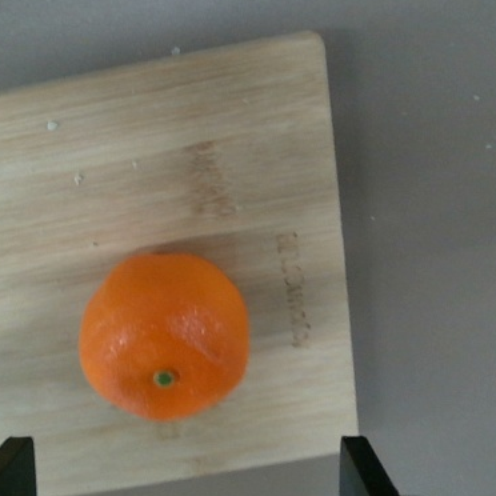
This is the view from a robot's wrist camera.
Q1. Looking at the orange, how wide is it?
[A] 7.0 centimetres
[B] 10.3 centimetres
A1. A

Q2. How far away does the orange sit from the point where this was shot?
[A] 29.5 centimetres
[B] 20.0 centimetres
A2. B

